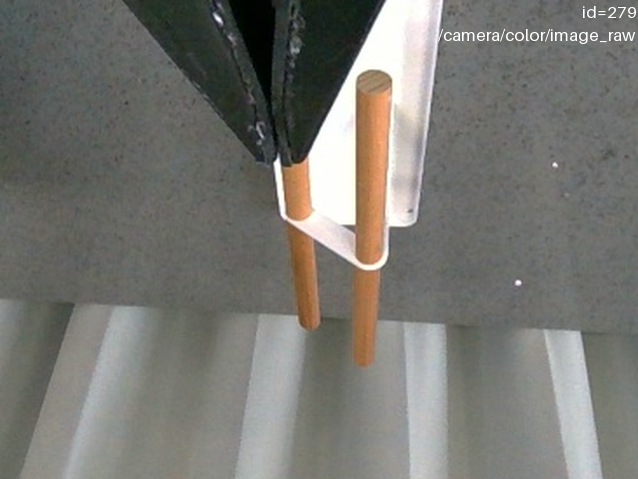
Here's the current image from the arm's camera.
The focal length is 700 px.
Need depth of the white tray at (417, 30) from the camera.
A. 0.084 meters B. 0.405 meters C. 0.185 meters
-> B. 0.405 meters
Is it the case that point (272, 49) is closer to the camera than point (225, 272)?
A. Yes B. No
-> A. Yes
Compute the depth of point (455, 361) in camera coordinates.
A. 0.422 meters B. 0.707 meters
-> B. 0.707 meters
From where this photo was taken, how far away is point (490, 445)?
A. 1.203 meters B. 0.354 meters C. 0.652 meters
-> C. 0.652 meters
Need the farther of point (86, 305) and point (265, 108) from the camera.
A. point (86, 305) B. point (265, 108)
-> A. point (86, 305)
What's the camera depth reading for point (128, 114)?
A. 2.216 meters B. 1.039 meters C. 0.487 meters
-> C. 0.487 meters
